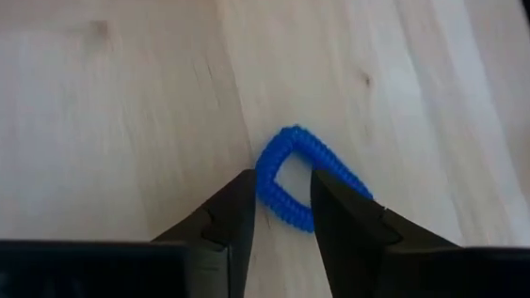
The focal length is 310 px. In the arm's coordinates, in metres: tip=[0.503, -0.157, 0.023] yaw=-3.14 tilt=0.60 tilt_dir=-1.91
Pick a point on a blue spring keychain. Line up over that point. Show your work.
Blue spring keychain: at (302, 179)
Where the gripper would land: (274, 186)
Gap right in the picture ≈ 0.015 m
Gap up in the picture ≈ 0.004 m
Picture right, in the arm's axes = (cos(yaw), sin(yaw)) = (cos(-3.14), sin(-3.14)) = (-1.000, -0.002)
Picture up, in the arm's axes = (-sin(yaw), cos(yaw)) = (0.002, -1.000)
Move = gap right · picture right + gap up · picture up = 0.015 · (-1.000, -0.002) + 0.004 · (0.002, -1.000) = (-0.015, -0.004) m
Goal = tip + move = (0.503, -0.157) + (-0.015, -0.004) = (0.488, -0.161) m
Length of the move = √((-0.015)² + (-0.004)²) = 0.016 m
Lined up before moving (within 0.02 m)? 0.016 < 0.02, so yes
